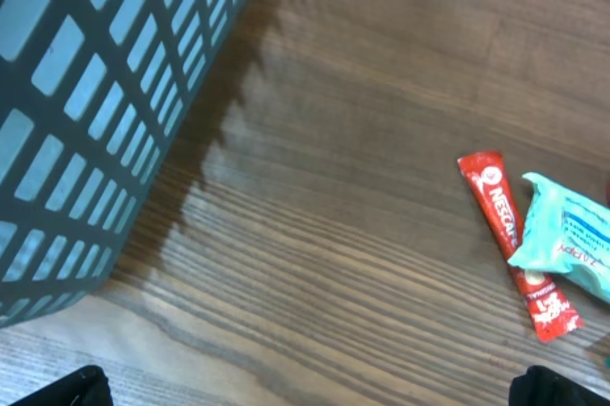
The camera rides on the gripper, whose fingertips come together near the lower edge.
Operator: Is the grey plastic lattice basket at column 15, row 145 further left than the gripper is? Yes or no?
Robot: yes
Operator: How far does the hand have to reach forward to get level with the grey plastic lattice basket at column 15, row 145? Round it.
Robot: Still 8 cm.
